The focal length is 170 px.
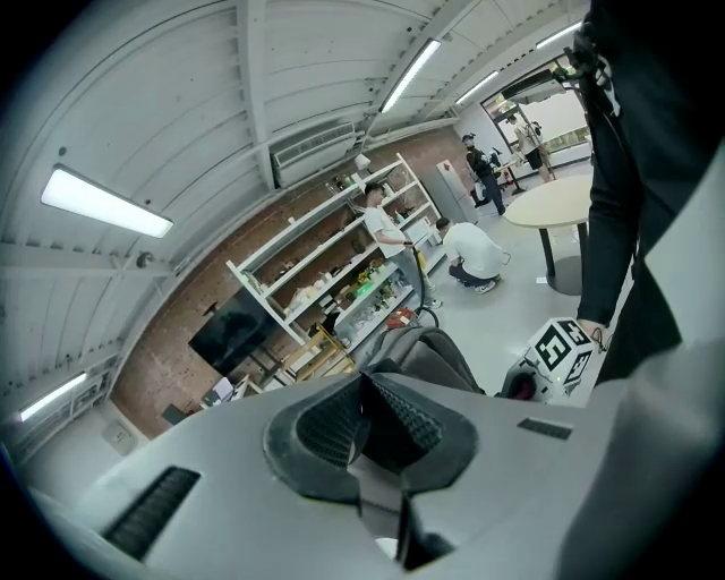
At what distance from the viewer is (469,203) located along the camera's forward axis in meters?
3.345

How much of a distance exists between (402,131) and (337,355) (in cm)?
440.7

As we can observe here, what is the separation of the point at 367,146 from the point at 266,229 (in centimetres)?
244.3

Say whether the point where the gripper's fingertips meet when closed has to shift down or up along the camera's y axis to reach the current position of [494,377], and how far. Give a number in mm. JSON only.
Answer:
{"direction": "down", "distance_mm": 636}

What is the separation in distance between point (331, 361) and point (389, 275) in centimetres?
159.6

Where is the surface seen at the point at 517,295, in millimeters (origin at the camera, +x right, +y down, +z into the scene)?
(1608, 62, 1458)

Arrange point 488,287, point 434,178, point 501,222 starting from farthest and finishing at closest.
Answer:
1. point 434,178
2. point 501,222
3. point 488,287

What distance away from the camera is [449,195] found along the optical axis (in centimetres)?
324.1

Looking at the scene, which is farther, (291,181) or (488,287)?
(291,181)

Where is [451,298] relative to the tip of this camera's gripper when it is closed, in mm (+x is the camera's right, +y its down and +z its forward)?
(1146, 71, 2026)

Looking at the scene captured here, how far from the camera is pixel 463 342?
4.955ft

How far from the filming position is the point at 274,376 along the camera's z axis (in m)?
2.269

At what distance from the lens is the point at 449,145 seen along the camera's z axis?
12.335 feet

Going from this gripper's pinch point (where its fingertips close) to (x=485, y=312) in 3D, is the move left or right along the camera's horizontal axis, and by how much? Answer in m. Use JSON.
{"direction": "right", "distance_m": 1.286}

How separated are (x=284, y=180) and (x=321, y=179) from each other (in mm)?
765

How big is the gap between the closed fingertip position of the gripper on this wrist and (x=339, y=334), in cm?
264.6

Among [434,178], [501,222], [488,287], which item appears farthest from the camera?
[434,178]

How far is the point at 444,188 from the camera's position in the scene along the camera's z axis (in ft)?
10.561

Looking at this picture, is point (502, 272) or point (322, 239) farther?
point (322, 239)

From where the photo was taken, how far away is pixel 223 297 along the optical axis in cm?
219.2

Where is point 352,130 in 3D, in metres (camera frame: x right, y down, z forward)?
(-0.179, -2.447, 2.084)

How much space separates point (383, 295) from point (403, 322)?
118.8 centimetres

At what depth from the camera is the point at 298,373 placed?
1.998 meters

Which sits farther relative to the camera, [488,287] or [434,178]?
[434,178]

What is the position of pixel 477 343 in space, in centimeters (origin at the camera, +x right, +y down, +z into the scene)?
(105.5, 51.2, 139.6)

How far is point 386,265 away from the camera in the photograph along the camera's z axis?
2770 mm

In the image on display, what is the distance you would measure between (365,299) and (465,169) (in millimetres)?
4786
